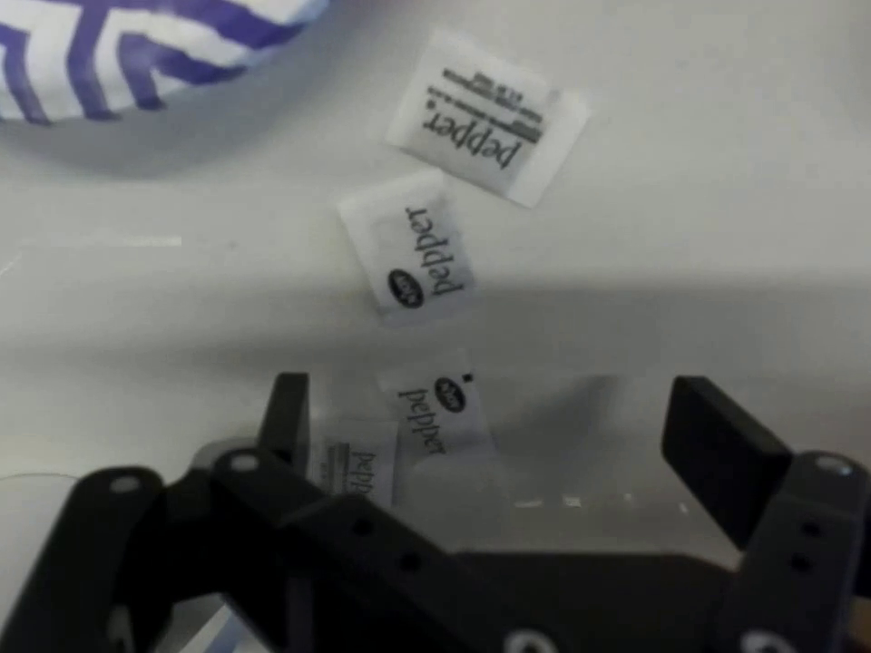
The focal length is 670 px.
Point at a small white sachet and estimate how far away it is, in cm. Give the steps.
Pixel: (486, 121)
Endpoints: (411, 82), (564, 159)
Apparent size = √((564 - 411)² + (159 - 82)²) = 171 px
Real size ≈ 3.9 cm
Distance from the camera = focal length · real size / apparent size = 670 · 3.9 / 171 = 15.3 cm
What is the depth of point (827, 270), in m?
0.163
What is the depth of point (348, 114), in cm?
14.6
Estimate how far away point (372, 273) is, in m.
0.166
